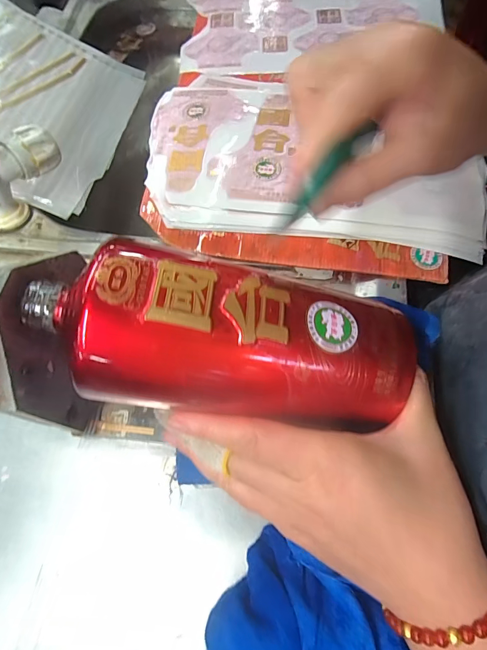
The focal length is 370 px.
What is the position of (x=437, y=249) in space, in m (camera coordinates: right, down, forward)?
(0.169, -0.066, 0.315)

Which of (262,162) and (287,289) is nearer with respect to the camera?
(287,289)

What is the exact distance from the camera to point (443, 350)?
25.9 centimetres

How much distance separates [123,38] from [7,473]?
0.535 meters

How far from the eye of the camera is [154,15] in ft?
1.748

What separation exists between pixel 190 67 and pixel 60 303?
368 millimetres

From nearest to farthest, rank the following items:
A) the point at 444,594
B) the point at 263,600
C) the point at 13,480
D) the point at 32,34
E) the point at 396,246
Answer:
the point at 444,594 < the point at 263,600 < the point at 13,480 < the point at 396,246 < the point at 32,34

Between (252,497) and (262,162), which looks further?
(262,162)

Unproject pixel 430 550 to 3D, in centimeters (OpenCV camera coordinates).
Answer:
(8.4, 10.1, 16.4)

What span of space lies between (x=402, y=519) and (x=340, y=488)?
0.031m

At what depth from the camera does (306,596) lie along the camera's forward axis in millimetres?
205

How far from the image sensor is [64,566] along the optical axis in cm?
24.6

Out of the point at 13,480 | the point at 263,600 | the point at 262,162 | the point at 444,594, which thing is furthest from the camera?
the point at 262,162

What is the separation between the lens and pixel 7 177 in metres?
0.318

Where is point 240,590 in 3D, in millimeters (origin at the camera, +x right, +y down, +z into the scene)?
(-1, 155, 220)

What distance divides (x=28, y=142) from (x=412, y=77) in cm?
30.2

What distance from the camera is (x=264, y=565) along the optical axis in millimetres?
220

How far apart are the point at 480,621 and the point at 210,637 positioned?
137 millimetres

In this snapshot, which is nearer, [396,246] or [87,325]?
[87,325]

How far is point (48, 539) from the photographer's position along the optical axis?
252 mm

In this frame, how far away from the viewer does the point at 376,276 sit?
31.1 cm

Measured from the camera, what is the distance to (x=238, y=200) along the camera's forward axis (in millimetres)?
336

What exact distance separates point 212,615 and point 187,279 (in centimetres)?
19.2
